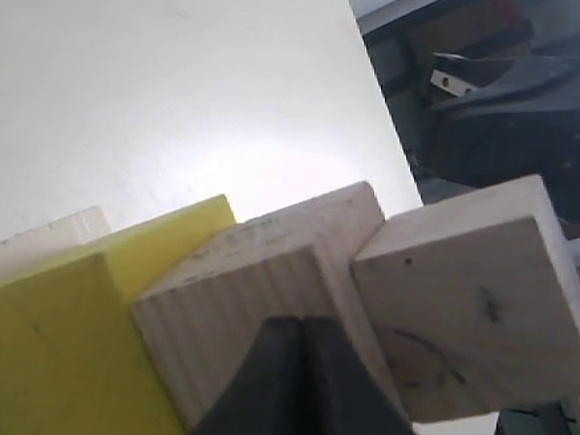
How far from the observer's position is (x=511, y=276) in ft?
0.42

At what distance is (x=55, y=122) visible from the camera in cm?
35.1

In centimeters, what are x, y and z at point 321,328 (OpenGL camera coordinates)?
(0.5, -1.9, -11.0)

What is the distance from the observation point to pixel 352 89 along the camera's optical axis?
80.7 cm

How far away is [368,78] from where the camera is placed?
2.897 feet

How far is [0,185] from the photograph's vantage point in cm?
30.9

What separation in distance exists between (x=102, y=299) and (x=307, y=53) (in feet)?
1.94

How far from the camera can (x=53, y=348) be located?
0.539ft

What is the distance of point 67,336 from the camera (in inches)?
6.36

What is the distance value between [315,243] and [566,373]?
5.6 cm

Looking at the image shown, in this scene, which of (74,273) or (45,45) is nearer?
(74,273)

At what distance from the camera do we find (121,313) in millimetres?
154

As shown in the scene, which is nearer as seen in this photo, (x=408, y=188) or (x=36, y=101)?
(x=36, y=101)

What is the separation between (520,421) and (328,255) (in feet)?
10.00

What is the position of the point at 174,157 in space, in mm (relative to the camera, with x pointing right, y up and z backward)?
(-77, 40, -436)

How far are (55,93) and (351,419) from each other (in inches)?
12.58

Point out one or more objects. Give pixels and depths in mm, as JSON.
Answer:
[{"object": "medium cube", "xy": [255, 288], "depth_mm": 139}]

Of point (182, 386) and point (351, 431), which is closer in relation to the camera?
point (351, 431)
